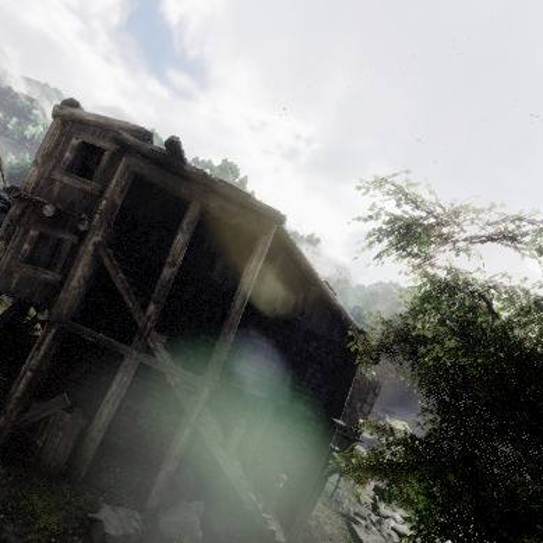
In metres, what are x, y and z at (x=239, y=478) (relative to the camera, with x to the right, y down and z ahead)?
(-1.00, 6.41, 13.15)

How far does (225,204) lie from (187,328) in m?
4.60

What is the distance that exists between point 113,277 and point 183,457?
6824 millimetres

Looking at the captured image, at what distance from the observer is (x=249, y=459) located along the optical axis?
15.2m

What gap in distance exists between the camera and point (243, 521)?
1474cm

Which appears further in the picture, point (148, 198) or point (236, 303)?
point (148, 198)

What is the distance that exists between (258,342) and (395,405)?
198 feet

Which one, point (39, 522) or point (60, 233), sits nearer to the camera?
point (39, 522)

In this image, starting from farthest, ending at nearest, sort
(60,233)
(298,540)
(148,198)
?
(148,198)
(60,233)
(298,540)

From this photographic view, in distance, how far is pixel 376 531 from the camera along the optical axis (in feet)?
66.0

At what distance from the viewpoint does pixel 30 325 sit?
17.8 meters

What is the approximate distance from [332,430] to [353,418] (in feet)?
38.0

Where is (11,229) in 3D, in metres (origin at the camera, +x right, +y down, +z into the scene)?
(-7.23, -1.11, 12.50)

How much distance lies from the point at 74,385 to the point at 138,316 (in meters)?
4.00

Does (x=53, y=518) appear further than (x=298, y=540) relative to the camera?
No

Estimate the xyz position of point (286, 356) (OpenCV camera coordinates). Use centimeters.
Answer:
(54, 309, 1572)

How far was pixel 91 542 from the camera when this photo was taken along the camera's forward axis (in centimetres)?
1068

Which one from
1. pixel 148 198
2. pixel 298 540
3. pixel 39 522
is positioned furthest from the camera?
pixel 148 198

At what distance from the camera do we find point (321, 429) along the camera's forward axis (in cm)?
1584

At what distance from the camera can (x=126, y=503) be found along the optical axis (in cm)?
1253

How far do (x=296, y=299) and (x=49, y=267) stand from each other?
9472 millimetres

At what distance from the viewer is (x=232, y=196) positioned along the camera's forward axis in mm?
13377

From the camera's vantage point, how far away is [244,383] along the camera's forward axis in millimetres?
15533
